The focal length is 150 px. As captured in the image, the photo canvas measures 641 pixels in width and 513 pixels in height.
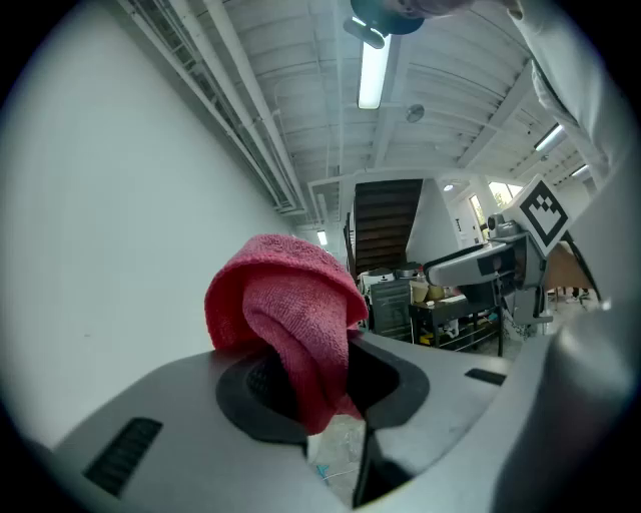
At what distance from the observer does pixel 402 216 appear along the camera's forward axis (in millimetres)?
2901

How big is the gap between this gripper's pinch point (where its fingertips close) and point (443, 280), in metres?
0.13

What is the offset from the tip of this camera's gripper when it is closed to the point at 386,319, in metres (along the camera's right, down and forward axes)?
(0.875, 0.777, 1.723)

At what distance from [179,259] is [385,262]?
397.6cm

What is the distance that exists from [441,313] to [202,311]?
1.96 metres

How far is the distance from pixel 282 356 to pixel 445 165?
3244mm

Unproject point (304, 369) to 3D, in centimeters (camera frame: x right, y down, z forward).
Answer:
(-0.8, 6.1, 7.1)

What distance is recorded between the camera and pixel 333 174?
90.67 inches

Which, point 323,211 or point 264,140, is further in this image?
point 323,211

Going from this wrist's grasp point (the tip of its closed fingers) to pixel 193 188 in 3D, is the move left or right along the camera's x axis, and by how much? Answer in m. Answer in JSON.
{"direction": "left", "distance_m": 0.895}

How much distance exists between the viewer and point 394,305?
1.82 metres

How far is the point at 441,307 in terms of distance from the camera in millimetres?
1155

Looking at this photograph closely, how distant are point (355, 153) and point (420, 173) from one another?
1.13 metres

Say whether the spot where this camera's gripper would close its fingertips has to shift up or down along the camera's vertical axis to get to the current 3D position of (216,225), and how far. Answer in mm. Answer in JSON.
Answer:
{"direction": "up", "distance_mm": 304}

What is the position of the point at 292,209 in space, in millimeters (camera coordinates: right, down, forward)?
(-477, -840, 2614)

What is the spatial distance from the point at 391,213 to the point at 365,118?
1805mm

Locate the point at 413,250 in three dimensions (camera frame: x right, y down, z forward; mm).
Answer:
(2222, -139, 3262)

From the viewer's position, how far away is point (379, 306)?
1.84 metres

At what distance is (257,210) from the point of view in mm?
1829

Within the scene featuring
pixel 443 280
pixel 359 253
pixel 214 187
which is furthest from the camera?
pixel 359 253

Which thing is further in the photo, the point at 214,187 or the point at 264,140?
the point at 264,140

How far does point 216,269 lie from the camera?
40.82 inches

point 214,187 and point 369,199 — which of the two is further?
point 369,199

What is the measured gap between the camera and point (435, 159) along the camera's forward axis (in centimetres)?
192.0

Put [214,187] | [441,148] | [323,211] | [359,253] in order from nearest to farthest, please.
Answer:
[214,187], [441,148], [323,211], [359,253]

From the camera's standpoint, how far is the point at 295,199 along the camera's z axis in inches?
94.81

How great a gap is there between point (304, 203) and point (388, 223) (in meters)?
1.73
